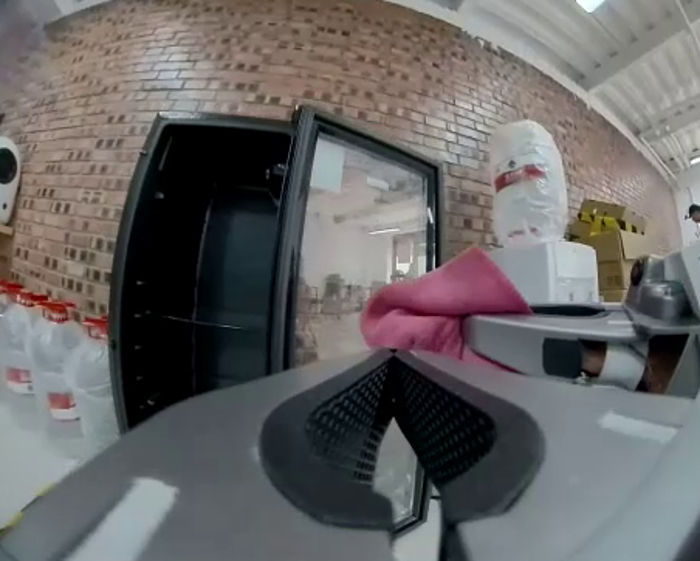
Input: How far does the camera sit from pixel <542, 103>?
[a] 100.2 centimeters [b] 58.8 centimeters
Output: [a]
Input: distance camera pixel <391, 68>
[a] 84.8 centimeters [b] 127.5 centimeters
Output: [a]
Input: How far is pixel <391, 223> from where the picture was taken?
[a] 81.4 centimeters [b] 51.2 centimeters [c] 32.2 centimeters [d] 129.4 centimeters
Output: [b]
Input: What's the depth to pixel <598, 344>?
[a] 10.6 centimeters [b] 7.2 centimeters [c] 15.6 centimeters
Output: [b]
